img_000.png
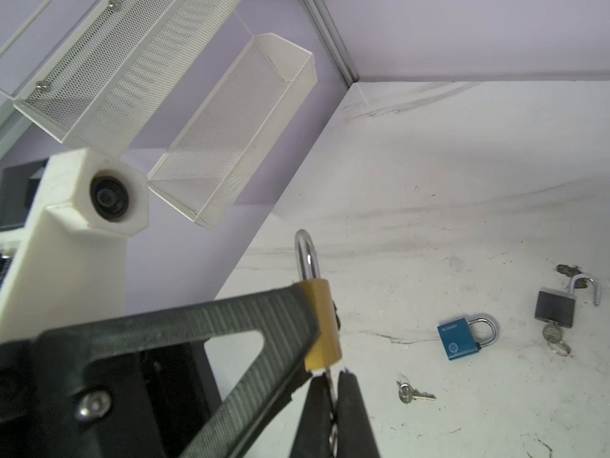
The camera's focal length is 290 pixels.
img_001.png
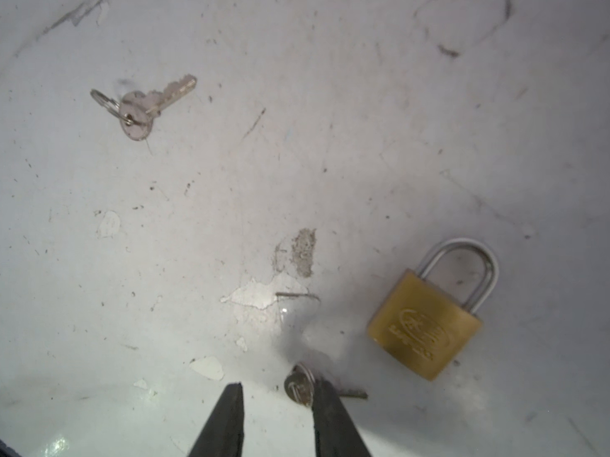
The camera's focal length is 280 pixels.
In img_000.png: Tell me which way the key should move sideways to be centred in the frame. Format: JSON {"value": "left"}
